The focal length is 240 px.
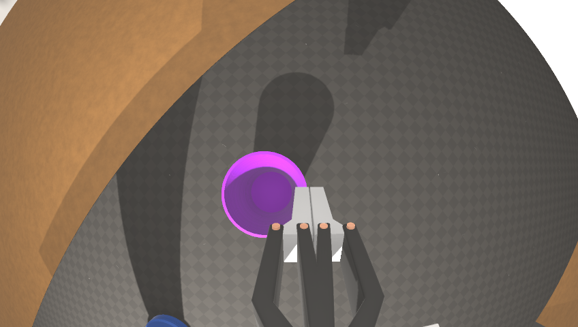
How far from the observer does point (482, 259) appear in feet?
1.02

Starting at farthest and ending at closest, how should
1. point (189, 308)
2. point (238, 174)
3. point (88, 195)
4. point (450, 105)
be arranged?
point (88, 195) > point (450, 105) > point (189, 308) > point (238, 174)

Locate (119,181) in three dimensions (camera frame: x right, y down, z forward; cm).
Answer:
(-27.7, 3.0, 33.3)

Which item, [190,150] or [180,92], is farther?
[180,92]

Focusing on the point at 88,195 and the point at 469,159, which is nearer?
the point at 469,159

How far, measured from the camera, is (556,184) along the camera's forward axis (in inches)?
12.45

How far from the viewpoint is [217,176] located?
331mm

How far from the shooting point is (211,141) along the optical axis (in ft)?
1.10

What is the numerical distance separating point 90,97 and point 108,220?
1.23 m

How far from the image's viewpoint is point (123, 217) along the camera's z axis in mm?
328

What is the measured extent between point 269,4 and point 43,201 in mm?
1872

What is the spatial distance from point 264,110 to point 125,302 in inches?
16.08

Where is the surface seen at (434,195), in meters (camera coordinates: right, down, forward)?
(0.220, 0.049, 0.323)

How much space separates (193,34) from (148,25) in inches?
13.65

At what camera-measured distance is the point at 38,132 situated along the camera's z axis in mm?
1067

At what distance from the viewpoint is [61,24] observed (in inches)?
45.30

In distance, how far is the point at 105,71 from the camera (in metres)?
1.08

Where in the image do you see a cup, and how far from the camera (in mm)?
[260, 191], 324 mm
